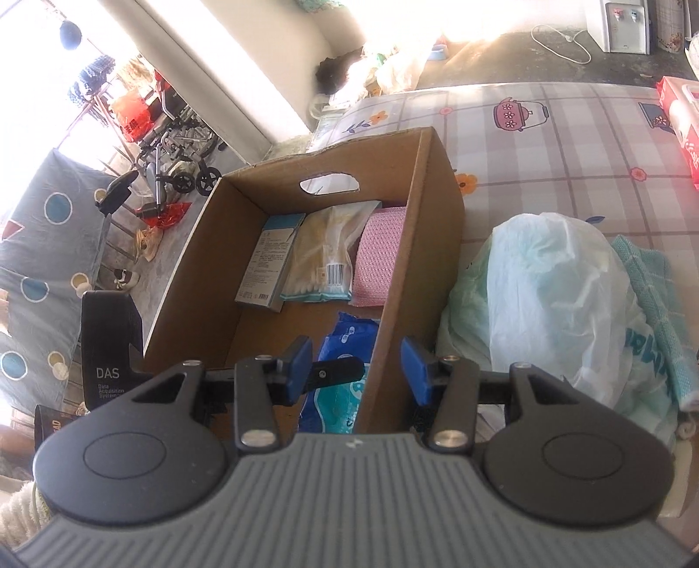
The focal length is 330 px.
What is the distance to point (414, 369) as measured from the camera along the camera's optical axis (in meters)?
0.106

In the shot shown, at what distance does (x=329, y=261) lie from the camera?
37.1cm

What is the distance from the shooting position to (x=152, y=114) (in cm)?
183.2

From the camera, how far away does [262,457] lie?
52mm

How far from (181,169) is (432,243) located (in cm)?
229.1

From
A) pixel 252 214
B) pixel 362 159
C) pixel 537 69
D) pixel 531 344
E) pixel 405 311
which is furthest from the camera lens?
pixel 537 69

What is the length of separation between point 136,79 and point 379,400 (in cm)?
300.1

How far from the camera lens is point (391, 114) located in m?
0.514

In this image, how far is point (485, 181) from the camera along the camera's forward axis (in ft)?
1.192

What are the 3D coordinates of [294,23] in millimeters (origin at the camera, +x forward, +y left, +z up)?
(1501, 355, 1470)

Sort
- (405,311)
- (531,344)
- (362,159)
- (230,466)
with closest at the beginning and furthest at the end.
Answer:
(230,466), (531,344), (405,311), (362,159)

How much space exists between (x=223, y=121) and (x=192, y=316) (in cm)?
161.8

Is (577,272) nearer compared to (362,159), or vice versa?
(577,272)

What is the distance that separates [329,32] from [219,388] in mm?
2324

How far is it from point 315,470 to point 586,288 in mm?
175

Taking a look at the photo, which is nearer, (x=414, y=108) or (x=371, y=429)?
(x=371, y=429)

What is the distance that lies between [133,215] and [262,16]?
1.718 m

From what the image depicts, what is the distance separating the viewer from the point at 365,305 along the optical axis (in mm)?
341

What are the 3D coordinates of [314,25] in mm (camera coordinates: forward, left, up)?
(1650, 256, 1578)

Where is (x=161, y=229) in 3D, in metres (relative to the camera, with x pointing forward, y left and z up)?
(2.115, 1.433, 0.318)

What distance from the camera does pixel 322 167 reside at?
367mm

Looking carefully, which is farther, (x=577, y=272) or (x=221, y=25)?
(x=221, y=25)

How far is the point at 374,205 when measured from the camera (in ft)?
1.252
